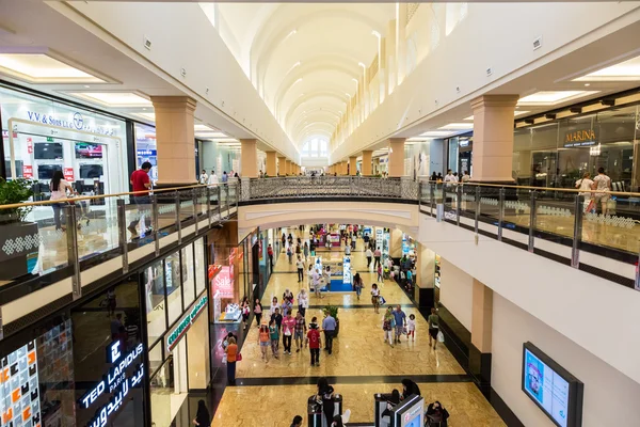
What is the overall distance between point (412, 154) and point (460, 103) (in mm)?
18499

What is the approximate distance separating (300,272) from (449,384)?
11.4 m

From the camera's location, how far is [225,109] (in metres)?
13.2

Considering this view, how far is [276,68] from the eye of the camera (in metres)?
27.6

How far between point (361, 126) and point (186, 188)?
2677cm

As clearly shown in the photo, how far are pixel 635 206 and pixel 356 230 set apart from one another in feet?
106

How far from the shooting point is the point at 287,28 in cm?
2108

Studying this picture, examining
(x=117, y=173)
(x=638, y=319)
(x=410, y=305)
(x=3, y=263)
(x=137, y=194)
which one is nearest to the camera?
(x=3, y=263)

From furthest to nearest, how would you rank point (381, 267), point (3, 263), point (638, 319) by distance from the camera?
point (381, 267)
point (638, 319)
point (3, 263)

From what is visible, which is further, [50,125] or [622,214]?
[50,125]

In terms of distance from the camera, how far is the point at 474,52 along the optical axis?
1001 centimetres

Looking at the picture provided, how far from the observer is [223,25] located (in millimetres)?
14562

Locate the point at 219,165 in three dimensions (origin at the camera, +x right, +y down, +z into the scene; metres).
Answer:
(-6.71, -3.16, 25.92)

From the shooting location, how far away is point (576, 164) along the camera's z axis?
12.5m

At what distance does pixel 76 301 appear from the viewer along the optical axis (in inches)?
159

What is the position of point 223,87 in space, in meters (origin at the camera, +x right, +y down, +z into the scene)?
(-3.18, -4.16, 12.84)

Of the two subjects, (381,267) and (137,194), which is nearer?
(137,194)

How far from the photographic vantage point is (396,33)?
20.1m

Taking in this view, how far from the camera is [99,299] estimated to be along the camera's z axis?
4.93 m

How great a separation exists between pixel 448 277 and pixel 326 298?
6379 mm

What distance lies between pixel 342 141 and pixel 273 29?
3276 cm

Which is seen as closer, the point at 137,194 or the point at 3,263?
the point at 3,263

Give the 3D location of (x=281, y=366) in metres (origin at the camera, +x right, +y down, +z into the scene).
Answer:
(-1.17, 4.59, 11.69)
